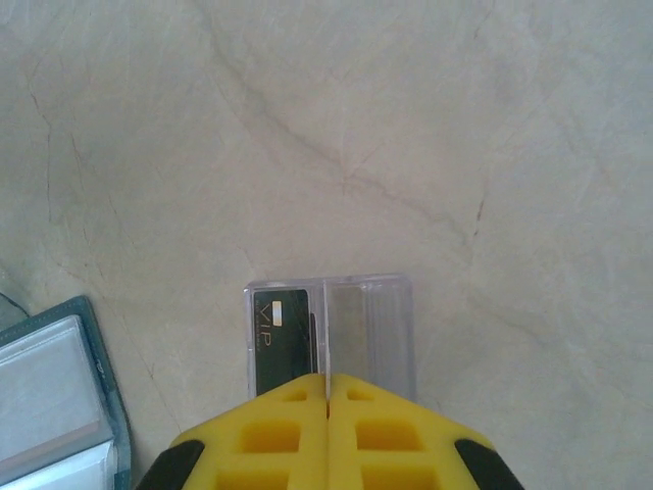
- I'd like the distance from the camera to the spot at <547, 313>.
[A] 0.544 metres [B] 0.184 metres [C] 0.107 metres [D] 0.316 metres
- [B] 0.184 metres
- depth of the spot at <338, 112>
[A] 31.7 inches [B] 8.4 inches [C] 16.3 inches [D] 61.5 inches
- [B] 8.4 inches
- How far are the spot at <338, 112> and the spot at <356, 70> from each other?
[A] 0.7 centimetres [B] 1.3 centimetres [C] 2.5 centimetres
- [C] 2.5 centimetres
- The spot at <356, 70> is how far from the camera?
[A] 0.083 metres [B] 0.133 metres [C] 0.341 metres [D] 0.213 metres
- [D] 0.213 metres
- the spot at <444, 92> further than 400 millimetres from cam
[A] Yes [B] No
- [B] No
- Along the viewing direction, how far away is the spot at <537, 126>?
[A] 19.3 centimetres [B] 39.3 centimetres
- [A] 19.3 centimetres
